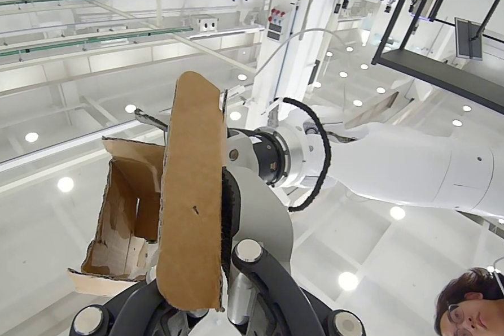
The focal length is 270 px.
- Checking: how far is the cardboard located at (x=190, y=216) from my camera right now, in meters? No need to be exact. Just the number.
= 0.09
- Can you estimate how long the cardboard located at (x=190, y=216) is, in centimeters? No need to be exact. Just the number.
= 9
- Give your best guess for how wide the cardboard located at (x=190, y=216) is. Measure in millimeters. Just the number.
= 20
